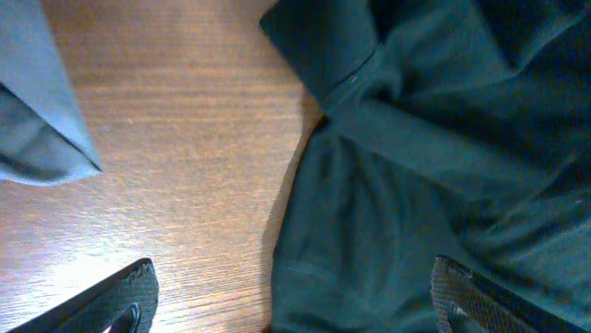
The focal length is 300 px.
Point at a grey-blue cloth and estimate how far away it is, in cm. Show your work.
Position in the image: (37, 121)
Edge pixels: (51, 33), (51, 185)
Size in pixels = 185 - 33 = 152 px
Actual size ≈ 6.3 cm
Depth = focal length * actual size / size in pixels = 300 * 6.3 / 152 = 12.4 cm
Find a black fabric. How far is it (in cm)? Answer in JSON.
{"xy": [425, 166], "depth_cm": 24.0}
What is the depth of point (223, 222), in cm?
22.6
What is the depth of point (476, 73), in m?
0.212
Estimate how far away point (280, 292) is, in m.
0.247
